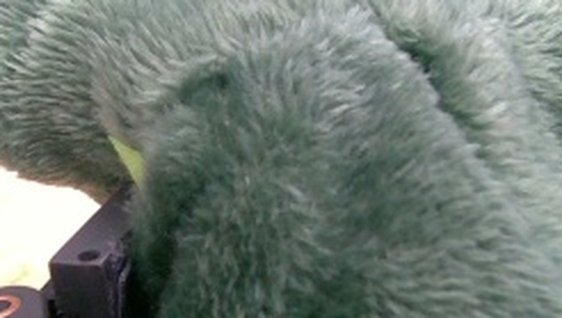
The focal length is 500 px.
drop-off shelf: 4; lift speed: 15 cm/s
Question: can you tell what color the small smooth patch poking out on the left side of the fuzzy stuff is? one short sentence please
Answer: it's a yellow-green color.

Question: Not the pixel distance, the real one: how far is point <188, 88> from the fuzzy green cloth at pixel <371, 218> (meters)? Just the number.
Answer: 0.031

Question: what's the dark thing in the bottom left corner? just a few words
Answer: black gripper part

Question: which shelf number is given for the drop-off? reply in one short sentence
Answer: the drop-off shelf is number 4.

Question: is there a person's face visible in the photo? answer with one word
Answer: no

